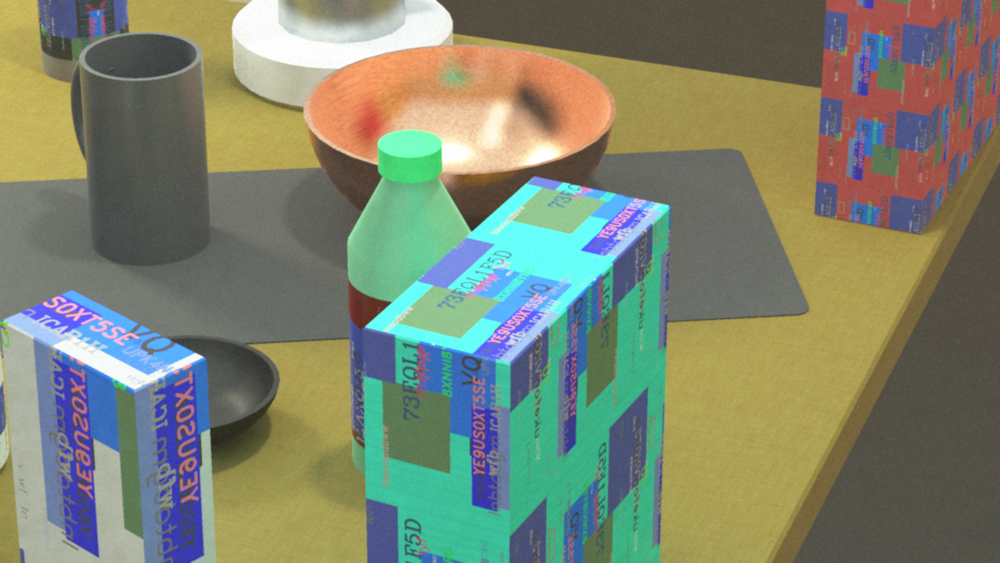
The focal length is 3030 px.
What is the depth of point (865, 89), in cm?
167.2
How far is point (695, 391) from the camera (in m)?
1.541
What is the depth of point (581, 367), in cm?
124.1
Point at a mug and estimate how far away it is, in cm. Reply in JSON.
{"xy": [143, 146], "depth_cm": 162.7}
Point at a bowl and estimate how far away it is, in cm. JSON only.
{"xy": [469, 117], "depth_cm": 176.5}
